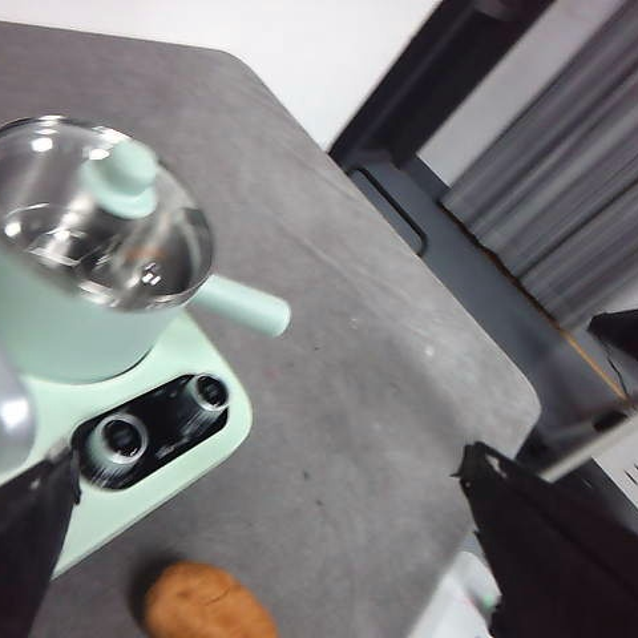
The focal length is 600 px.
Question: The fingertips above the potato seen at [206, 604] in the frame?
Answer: yes

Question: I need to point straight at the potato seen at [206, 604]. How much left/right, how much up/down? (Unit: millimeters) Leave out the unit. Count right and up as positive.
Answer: (-43, -239)

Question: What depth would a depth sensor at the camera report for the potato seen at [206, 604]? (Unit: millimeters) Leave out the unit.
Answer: 392

